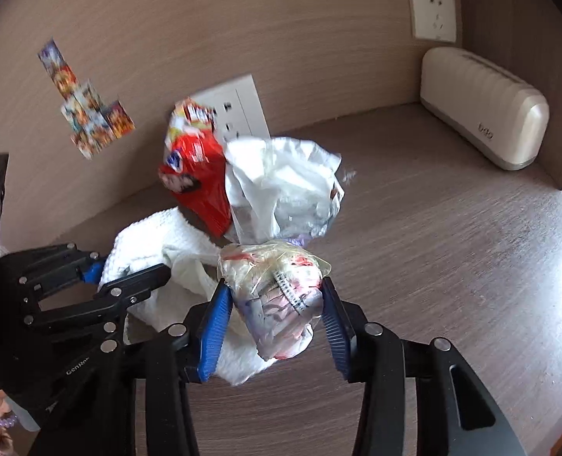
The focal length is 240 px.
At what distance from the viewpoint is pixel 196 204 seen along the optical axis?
0.19 m

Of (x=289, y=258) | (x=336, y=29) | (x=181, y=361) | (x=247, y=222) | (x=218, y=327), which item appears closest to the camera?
(x=181, y=361)

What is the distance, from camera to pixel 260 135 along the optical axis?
0.843 feet

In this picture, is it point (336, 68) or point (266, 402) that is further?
point (336, 68)

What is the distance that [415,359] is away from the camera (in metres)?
0.06

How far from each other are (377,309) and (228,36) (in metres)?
0.26

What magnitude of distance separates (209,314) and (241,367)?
5.9cm

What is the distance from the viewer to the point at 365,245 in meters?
0.16

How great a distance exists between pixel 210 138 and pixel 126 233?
105 mm

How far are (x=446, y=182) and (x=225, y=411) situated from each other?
249 millimetres

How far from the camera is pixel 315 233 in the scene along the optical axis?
0.458 feet

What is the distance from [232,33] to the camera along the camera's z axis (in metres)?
0.17

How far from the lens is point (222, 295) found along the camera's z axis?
0.332 feet

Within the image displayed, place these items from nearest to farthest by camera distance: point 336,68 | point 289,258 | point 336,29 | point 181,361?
point 181,361, point 289,258, point 336,29, point 336,68

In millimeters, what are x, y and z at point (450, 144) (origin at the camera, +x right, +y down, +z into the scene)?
(191, -93, 205)

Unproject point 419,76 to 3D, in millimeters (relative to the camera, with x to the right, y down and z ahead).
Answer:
(189, -204, 233)

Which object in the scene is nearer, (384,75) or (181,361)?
(181,361)

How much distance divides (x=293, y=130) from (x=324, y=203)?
0.537 ft

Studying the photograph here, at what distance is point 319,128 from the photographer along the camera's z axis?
0.862 ft

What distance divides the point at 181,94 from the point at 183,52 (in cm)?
4.7

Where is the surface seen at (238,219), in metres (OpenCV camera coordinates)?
(-0.026, -0.006, 0.148)

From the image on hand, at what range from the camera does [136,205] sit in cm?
25.6

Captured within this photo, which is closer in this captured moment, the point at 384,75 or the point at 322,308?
the point at 322,308
